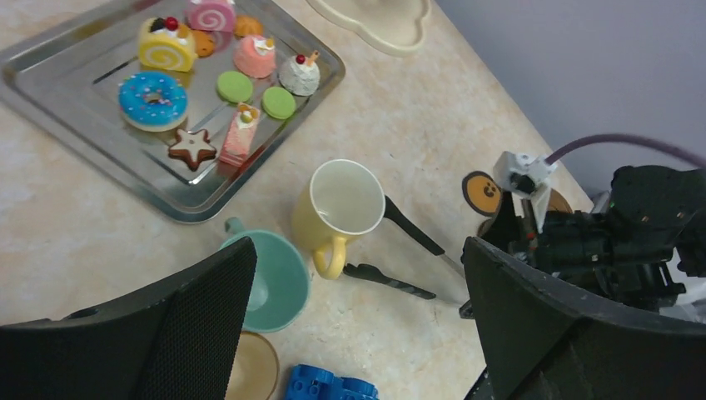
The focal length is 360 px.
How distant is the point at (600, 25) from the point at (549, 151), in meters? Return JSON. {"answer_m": 0.239}
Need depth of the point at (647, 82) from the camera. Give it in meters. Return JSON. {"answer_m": 0.635}
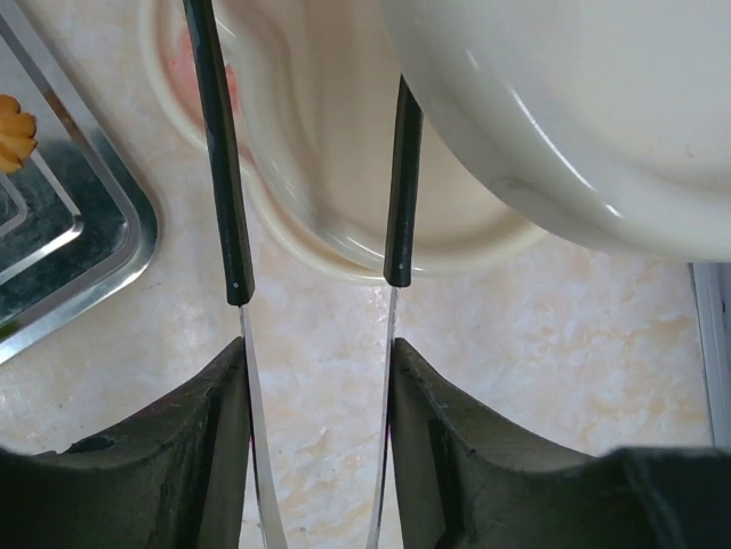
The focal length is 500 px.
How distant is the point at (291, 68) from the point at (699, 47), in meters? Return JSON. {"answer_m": 0.120}
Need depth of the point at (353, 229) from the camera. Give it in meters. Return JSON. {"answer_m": 0.177}
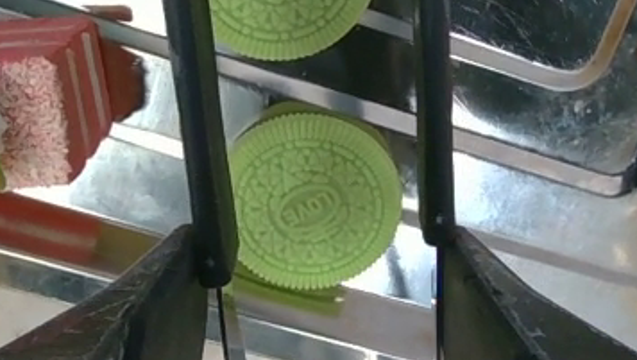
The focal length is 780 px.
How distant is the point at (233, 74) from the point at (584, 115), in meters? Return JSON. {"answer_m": 0.086}
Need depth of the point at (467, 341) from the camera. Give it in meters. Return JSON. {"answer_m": 0.115}
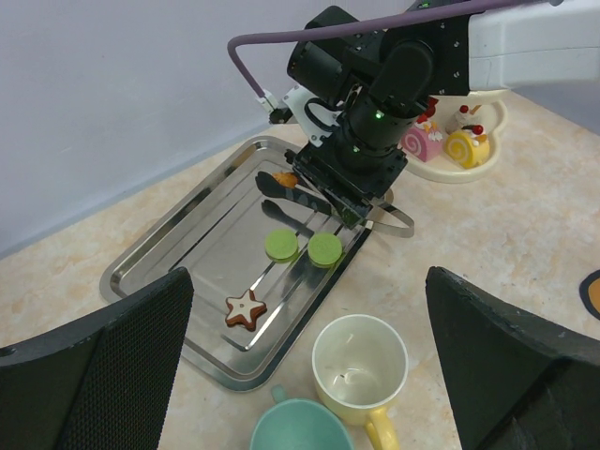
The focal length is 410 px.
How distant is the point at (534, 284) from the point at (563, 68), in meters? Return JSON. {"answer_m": 0.316}
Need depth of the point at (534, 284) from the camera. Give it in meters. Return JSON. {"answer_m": 0.482}
